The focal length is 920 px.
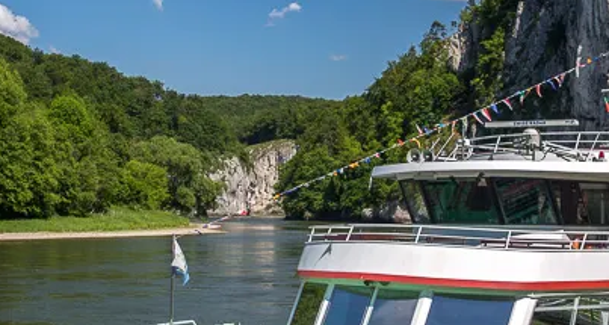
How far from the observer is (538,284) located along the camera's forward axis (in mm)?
14689

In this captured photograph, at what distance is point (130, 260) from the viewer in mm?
52876

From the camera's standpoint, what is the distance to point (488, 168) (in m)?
16.7

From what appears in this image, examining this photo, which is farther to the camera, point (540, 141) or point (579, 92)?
point (579, 92)

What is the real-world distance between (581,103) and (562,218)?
67759 mm

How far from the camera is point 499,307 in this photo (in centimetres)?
1473

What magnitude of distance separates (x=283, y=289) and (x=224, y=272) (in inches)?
324

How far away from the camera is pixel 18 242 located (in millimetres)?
70200

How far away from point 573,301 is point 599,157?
300 centimetres

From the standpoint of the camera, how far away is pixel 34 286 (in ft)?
122

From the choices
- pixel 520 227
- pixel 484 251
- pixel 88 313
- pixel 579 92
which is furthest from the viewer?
pixel 579 92

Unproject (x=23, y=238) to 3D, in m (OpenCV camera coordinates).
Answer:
(-23.90, 6.40, 76.03)

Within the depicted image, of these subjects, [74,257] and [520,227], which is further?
[74,257]

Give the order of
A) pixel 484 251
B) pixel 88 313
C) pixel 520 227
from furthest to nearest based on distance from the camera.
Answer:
pixel 88 313
pixel 520 227
pixel 484 251

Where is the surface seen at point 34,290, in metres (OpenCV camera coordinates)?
(-10.76, 5.11, 35.52)

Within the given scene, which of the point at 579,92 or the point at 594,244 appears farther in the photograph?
the point at 579,92

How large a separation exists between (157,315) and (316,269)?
15.1 meters

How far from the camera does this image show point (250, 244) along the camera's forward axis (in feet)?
245

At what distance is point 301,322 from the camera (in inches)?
622

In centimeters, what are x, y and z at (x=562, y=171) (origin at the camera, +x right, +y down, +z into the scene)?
(453, 17, 1663)

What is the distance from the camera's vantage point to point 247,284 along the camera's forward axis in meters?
39.8

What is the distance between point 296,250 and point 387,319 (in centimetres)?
5107

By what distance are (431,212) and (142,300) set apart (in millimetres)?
18255
